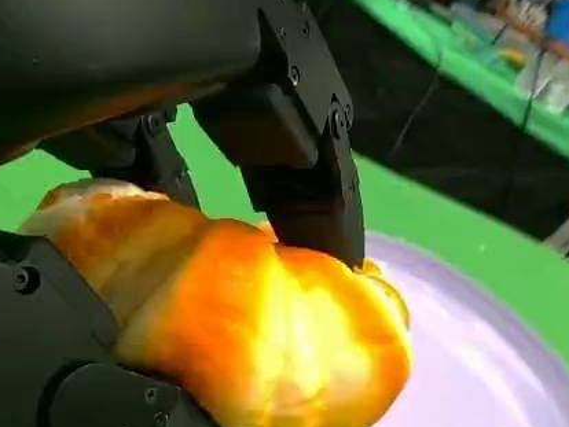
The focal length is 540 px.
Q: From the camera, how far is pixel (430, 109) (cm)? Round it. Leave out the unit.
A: 95
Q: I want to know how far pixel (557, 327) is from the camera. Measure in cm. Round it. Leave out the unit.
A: 43
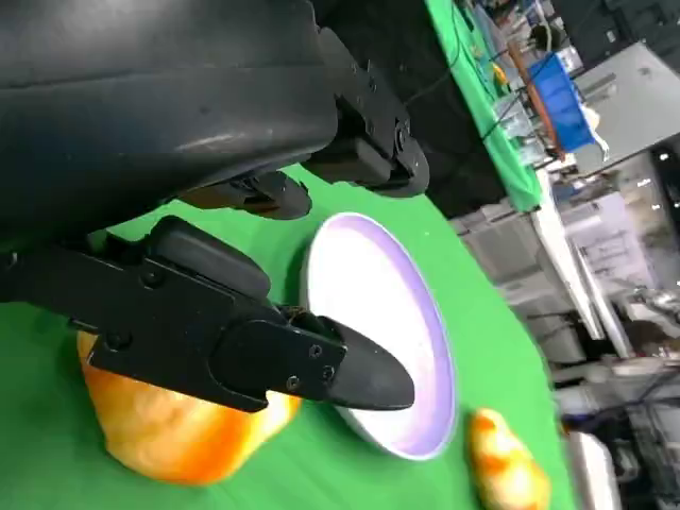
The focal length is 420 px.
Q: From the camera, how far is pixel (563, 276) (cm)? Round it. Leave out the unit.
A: 130
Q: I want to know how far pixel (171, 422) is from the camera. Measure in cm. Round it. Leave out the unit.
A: 14
